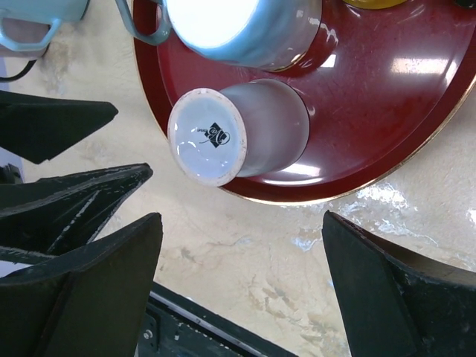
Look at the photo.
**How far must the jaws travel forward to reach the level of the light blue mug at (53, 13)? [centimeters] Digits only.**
27.4

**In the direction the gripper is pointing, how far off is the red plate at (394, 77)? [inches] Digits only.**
4.6

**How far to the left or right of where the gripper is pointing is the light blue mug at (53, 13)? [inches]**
8.4 left

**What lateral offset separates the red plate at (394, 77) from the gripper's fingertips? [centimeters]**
11.3 right

